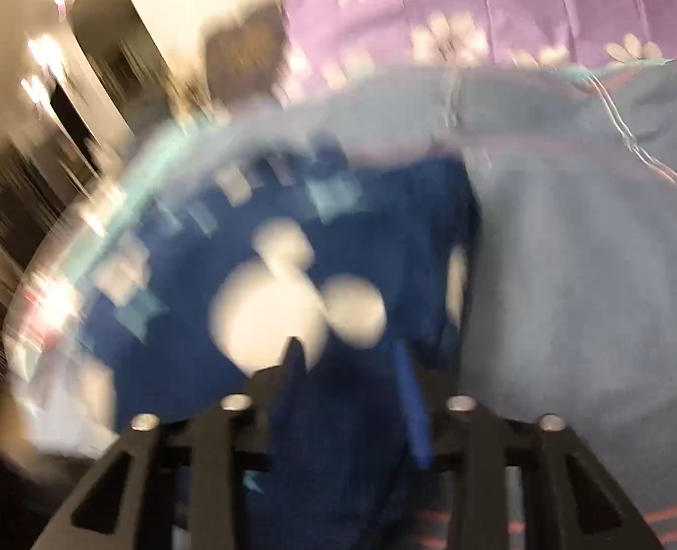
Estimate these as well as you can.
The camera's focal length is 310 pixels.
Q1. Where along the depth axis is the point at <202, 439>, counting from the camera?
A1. 65mm

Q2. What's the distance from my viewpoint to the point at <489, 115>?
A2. 407mm

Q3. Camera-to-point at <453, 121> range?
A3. 416mm

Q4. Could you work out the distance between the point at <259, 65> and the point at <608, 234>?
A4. 1294mm

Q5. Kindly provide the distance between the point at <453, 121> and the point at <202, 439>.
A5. 494mm

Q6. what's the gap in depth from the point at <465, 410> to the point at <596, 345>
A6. 39mm

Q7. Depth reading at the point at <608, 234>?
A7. 146mm

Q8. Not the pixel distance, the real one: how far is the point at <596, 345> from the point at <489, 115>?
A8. 427mm

